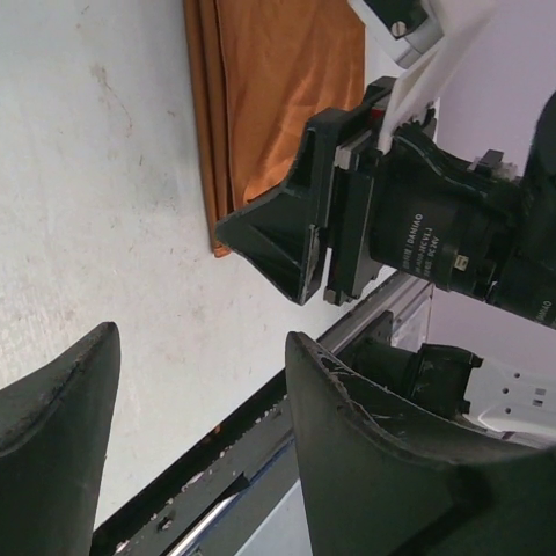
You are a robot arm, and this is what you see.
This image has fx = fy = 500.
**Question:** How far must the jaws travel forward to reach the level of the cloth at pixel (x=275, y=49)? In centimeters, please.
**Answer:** I'd say 28.0 cm.

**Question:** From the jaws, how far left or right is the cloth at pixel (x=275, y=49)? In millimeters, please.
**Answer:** Roughly 52 mm right for the cloth at pixel (x=275, y=49).

